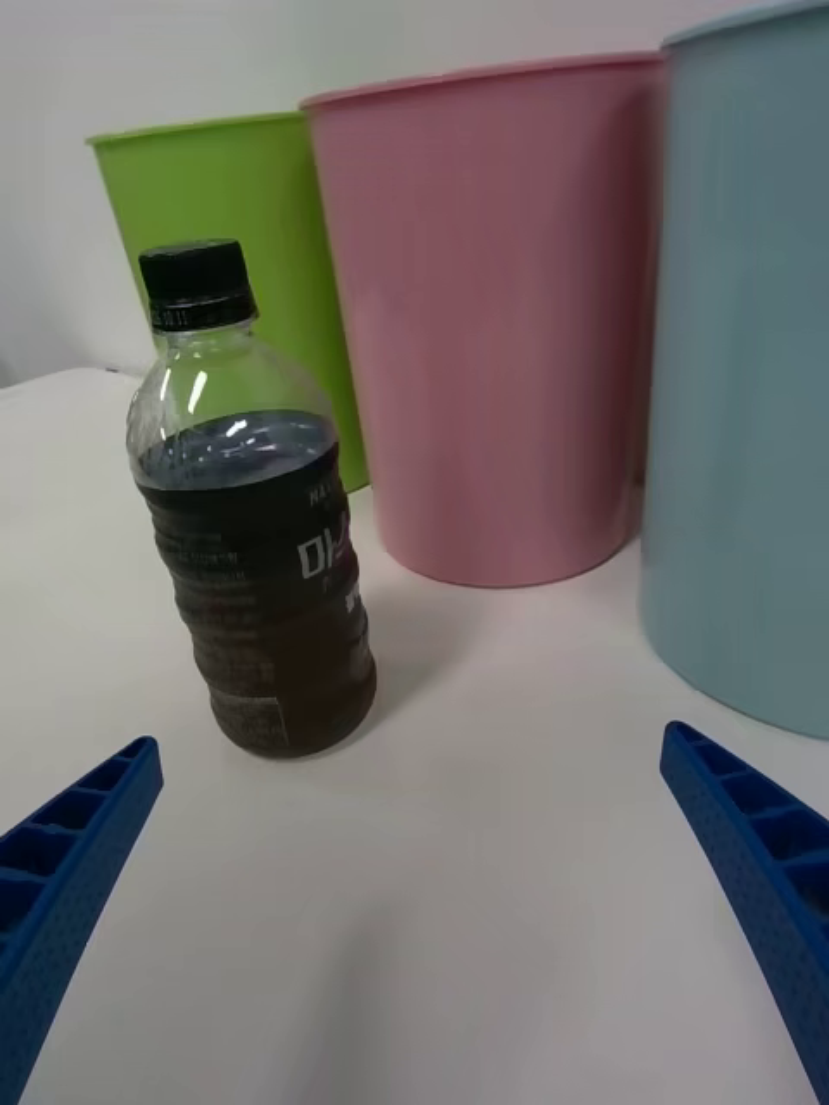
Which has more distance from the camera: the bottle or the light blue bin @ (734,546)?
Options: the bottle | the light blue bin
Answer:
the light blue bin
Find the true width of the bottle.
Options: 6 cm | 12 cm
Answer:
6 cm
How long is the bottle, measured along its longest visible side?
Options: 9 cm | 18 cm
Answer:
18 cm
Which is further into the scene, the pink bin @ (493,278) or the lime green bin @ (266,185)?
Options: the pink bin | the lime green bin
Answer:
the lime green bin
